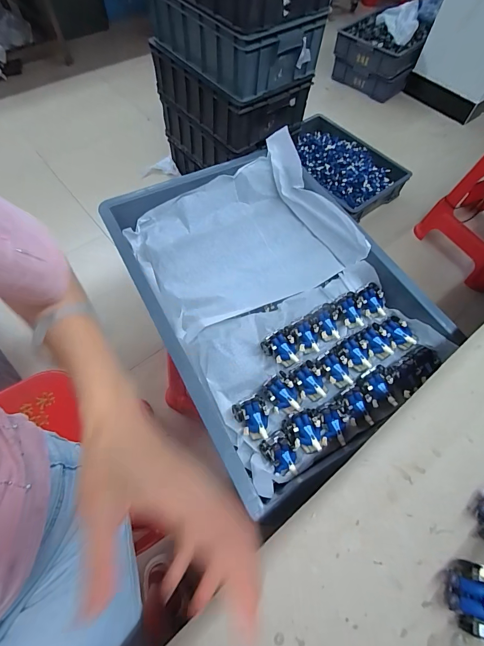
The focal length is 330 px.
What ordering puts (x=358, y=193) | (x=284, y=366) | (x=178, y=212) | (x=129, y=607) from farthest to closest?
(x=358, y=193), (x=178, y=212), (x=284, y=366), (x=129, y=607)

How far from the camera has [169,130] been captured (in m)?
1.47

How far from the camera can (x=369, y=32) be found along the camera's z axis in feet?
7.04

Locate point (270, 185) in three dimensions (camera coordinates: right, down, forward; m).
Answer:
(0.064, -0.309, 0.736)

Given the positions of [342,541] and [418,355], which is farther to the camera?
[418,355]

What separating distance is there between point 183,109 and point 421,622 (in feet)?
5.15

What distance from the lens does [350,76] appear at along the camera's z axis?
2.23 m

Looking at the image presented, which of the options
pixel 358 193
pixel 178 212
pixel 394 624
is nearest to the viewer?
pixel 394 624

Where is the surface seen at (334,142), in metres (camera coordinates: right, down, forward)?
(0.462, -0.898, 1.627)

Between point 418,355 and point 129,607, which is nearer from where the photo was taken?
point 129,607

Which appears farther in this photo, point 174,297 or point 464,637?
point 174,297

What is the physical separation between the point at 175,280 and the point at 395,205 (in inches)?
82.63

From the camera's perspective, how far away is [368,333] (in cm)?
57.7

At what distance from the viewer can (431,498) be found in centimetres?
30.3

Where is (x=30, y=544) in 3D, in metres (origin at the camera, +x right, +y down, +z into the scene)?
(-0.206, 0.216, 0.319)

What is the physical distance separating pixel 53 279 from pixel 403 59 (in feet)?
9.06

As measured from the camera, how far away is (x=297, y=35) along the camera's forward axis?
1.01 m

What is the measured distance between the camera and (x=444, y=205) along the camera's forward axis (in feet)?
4.66

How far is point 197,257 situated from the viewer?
2.174ft

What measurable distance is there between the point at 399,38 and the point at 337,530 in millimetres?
2870

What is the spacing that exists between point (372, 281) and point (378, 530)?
43.3 centimetres

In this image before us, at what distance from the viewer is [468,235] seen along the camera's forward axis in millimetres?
1406

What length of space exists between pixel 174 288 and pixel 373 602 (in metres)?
0.52
